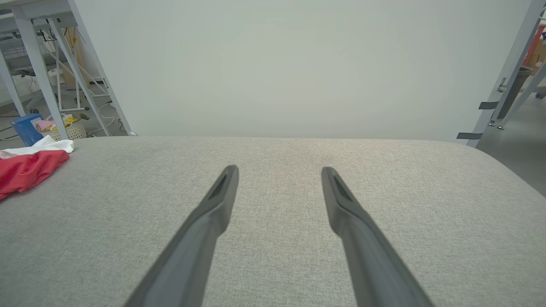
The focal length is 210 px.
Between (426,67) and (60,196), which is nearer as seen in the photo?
(60,196)

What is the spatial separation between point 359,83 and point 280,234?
0.487 metres

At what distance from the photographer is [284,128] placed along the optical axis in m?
0.685

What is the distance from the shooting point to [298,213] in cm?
27.4

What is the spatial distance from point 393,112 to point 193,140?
546mm

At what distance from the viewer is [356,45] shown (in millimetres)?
520

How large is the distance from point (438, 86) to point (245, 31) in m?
0.528

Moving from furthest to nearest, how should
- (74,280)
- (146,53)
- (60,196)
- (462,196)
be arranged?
(146,53) > (60,196) > (462,196) > (74,280)

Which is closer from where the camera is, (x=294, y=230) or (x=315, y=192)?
(x=294, y=230)

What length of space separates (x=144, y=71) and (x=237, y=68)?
322mm

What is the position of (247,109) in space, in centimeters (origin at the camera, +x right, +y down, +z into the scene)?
(-8.0, -14.1, 67.3)

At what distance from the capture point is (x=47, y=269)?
0.229m

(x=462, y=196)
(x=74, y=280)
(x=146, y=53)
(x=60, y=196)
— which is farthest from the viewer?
(x=146, y=53)

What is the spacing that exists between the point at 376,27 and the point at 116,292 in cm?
67.0

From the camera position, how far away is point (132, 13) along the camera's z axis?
1.885 feet

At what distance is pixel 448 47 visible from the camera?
48.6 centimetres

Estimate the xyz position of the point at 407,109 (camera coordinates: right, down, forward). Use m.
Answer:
(0.381, -0.123, 0.582)

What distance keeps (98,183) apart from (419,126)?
30.74 inches

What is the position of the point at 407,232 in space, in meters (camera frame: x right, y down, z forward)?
(0.159, 0.094, 0.244)

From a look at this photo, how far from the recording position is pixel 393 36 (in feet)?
1.622

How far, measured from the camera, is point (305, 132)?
67.8cm

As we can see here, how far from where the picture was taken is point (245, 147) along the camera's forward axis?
17.25 inches

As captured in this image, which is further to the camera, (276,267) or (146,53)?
(146,53)
